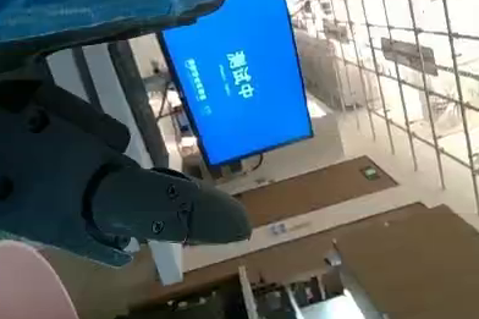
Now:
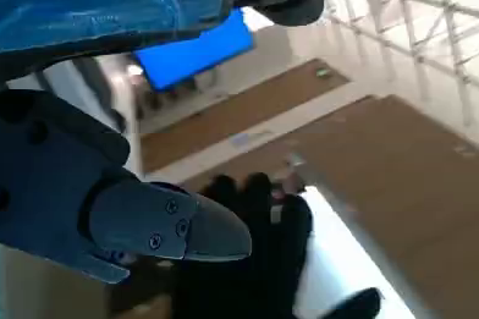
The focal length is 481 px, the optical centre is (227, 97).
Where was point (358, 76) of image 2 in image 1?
[408, 180]
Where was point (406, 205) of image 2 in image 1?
out of view
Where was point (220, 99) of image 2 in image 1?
[263, 184]
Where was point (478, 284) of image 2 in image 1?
out of view
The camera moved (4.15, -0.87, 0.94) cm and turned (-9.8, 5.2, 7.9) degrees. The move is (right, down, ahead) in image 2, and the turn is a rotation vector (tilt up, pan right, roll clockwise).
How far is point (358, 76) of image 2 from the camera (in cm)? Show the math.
Same point in image 1: (408, 180)
Lens distortion: small
With the camera's turn undone = (408, 180) rotated by (9.8, -5.2, -7.9) degrees = (362, 74)
Parallax in x = 362 - 358 = 4 px, too small to triangulate
Estimated depth ≈ 427.6 cm
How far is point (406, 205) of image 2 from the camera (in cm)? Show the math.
Same point in image 1: out of view, so can't triangulate
Estimated depth ≈ 275.9 cm
